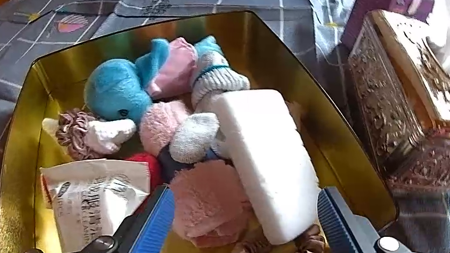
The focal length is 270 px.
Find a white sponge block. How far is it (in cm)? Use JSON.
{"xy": [269, 156], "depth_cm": 15.7}
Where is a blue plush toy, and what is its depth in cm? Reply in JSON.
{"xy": [121, 87], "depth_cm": 20.0}
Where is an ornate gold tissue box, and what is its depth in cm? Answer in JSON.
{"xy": [434, 132], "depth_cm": 14.3}
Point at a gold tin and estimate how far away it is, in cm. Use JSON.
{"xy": [53, 85], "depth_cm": 26.3}
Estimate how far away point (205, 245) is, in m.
0.166
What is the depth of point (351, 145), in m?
0.196
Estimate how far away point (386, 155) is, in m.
0.183
